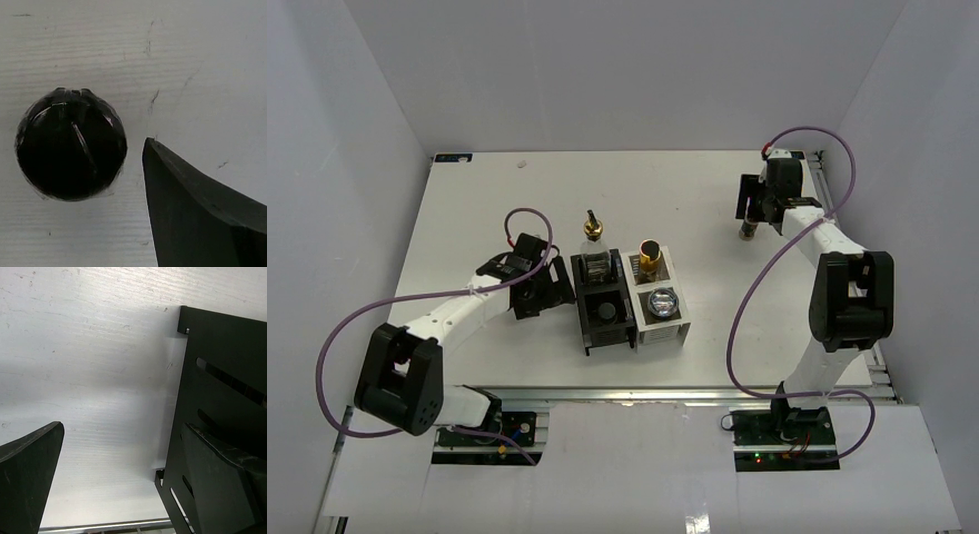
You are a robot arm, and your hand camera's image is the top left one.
the point at (183, 235) range from camera: 10 centimeters
the dark jar at (71, 144) range from camera: 14 centimeters
the point at (192, 87) range from camera: 25 centimeters
